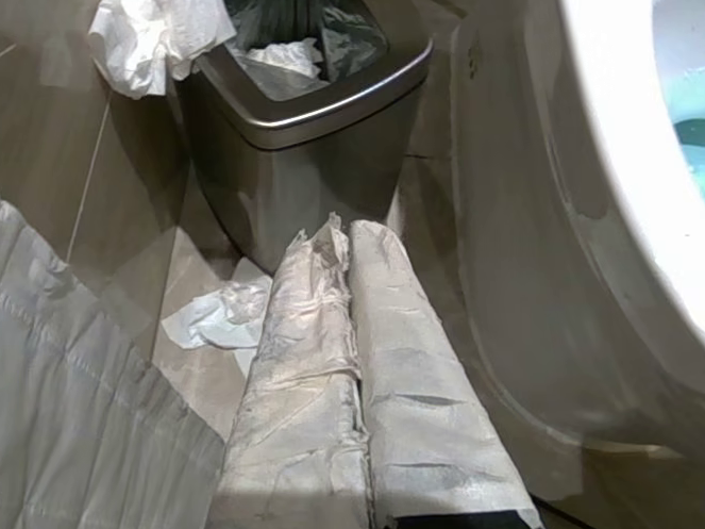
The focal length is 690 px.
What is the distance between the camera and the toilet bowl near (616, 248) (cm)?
36.8
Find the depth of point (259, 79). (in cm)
57.6
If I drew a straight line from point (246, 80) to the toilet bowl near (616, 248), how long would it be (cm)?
31.6
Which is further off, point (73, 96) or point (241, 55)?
point (241, 55)
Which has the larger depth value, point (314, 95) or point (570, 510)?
point (570, 510)
